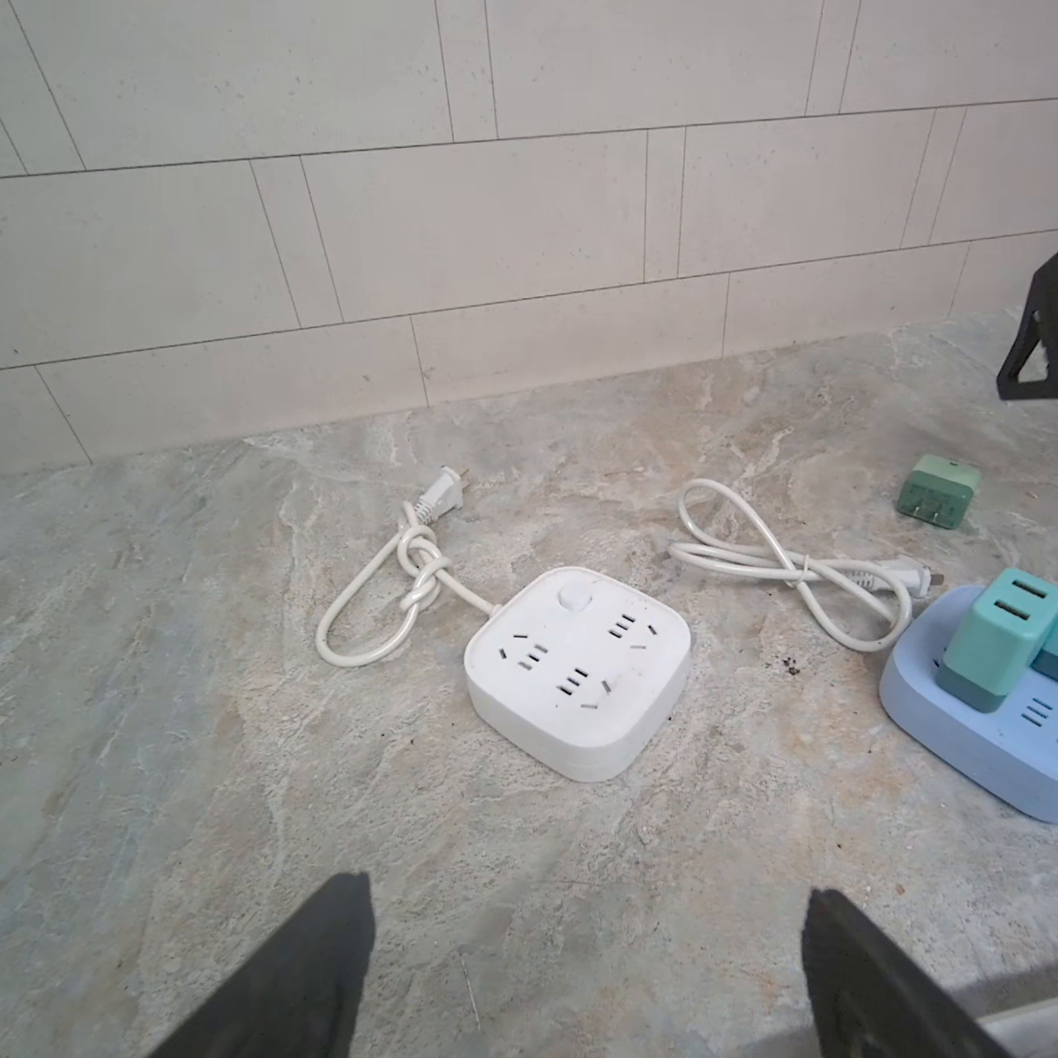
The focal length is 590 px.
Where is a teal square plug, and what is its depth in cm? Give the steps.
Position in the image: (936, 494)
Edges: (927, 521), (950, 460)
Size in the image = sqrt((950 - 927)^2 + (521 - 460)^2) = 65 px
Real size: about 4.5 cm
Depth = focal length * real size / size in the image = 590 * 4.5 / 65 = 40.8 cm
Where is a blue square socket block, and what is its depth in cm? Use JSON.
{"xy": [1054, 751], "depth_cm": 24.7}
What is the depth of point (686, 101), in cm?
53.0
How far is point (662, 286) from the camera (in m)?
0.617
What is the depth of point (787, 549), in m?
0.363
